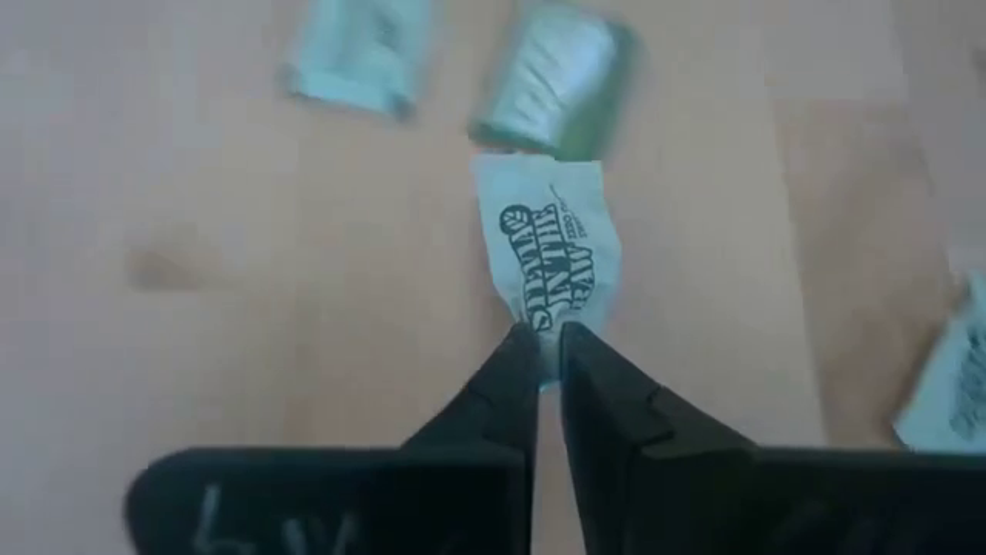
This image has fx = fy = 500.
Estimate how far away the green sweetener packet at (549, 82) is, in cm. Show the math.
True size ≈ 3.7 cm
Opposite edges: (503, 65), (618, 108)
Apparent size = sqrt((618 - 503)^2 + (108 - 65)^2) = 123 px
Distance = focal length * true size / apparent size = 500 * 3.7 / 123 = 15.0 cm
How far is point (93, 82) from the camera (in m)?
0.14
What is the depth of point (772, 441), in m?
0.13
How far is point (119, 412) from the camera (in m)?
0.12
